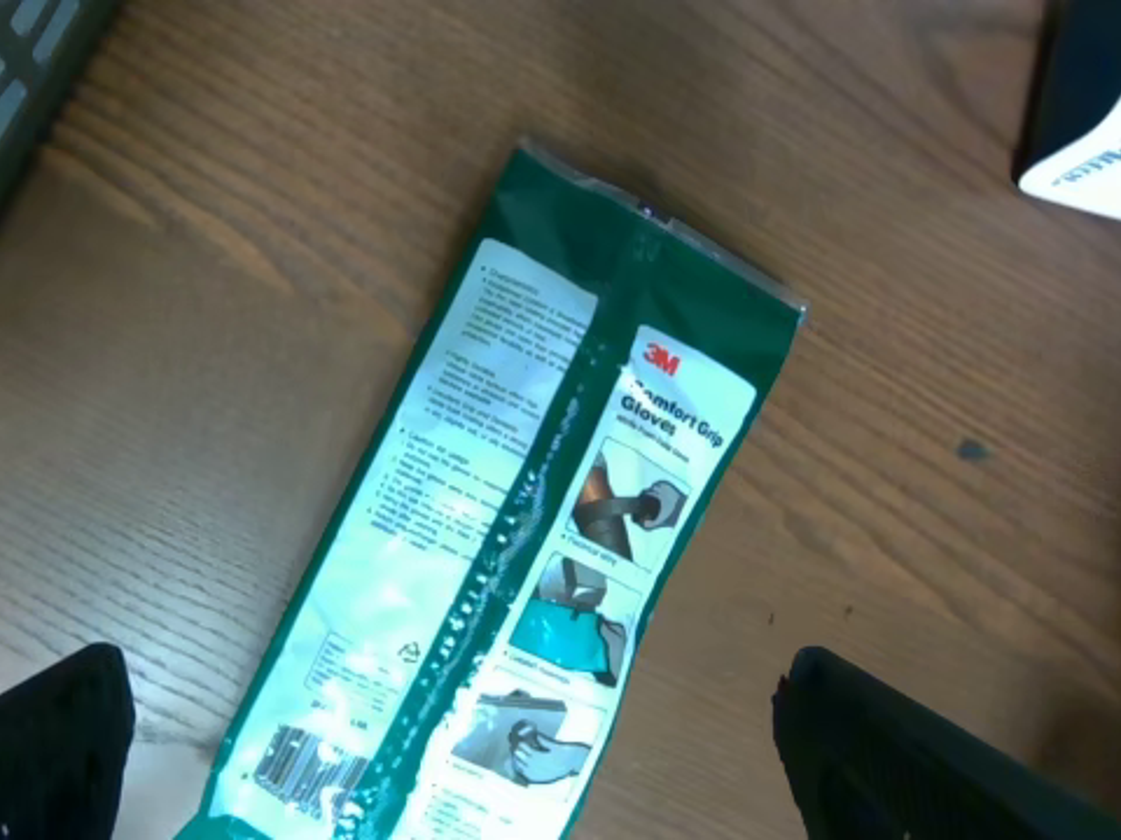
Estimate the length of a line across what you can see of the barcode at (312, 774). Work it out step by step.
Physical size ~ 3.4 cm
Edges: (267, 752), (349, 793)
Size in pixels = sqrt((349 - 267)**2 + (793 - 752)**2) = 92 px
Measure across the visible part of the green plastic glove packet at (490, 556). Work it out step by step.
Physical size ~ 12.8 cm
Edges: (348, 488), (643, 630)
Size in pixels = sqrt((643 - 348)**2 + (630 - 488)**2) = 327 px
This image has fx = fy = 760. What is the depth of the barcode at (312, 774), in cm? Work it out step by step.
Distance = focal length * physical size / size in pixels = 760 * 3.4 / 92 = 28.1 cm
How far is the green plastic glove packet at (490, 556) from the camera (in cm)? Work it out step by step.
Distance = focal length * physical size / size in pixels = 760 * 12.8 / 327 = 29.7 cm
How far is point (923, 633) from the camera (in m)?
0.35
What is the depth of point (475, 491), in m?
0.28
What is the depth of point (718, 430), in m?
0.30
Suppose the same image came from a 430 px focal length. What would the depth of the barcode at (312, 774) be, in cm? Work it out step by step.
Distance = focal length * physical size / size in pixels = 430 * 3.4 / 92 = 15.9 cm
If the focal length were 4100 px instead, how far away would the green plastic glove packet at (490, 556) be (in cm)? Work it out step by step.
Distance = focal length * physical size / size in pixels = 4100 * 12.8 / 327 = 160.5 cm
